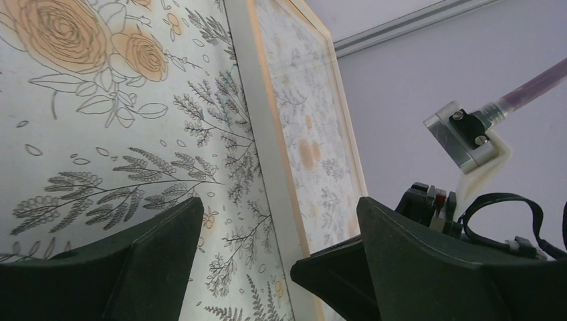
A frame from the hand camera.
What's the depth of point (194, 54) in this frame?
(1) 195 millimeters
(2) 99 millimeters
1
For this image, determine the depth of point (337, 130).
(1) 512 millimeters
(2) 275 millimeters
1
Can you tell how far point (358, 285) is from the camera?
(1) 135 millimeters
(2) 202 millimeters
2
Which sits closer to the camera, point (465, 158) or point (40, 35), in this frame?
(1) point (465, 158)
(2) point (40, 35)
2
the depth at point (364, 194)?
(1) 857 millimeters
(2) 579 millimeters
2
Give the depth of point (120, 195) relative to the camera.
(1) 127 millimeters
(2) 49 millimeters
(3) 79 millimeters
1
